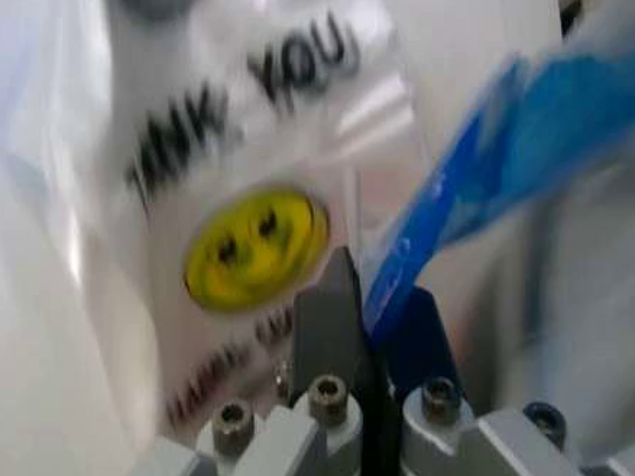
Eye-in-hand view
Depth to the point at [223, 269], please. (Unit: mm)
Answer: 372 millimeters
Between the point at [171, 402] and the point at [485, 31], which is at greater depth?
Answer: the point at [485, 31]
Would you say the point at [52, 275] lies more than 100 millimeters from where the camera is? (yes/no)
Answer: yes
